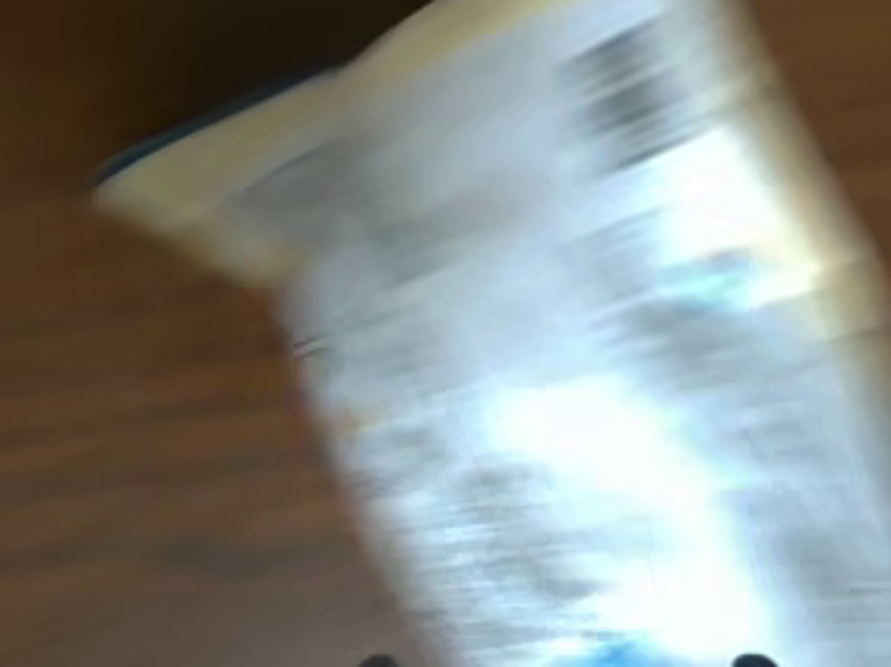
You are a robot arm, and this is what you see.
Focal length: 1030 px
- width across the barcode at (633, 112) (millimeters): 21
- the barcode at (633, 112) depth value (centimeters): 19.6
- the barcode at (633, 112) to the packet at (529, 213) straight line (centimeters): 2.8
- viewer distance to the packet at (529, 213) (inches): 7.7
